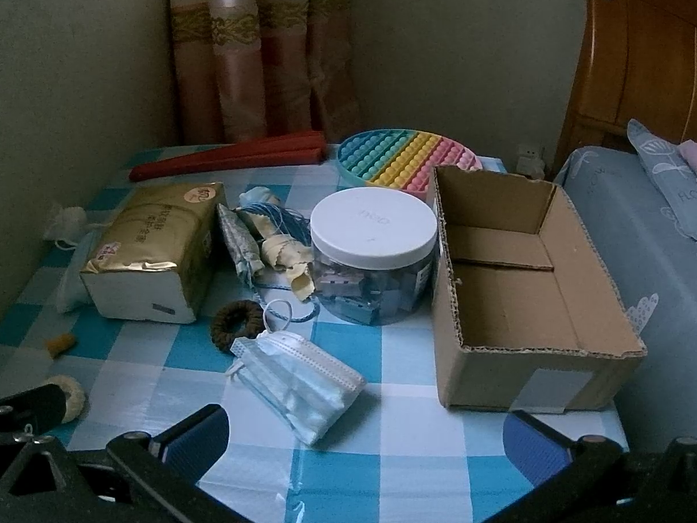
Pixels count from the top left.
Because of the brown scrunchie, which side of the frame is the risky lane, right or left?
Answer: left
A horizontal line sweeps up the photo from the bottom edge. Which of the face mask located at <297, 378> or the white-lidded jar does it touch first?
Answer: the face mask
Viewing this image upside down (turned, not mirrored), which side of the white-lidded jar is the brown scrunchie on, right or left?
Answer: right
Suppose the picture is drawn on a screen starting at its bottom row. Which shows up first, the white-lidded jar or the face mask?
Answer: the face mask
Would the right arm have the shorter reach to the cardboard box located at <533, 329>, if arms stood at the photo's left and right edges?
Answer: yes
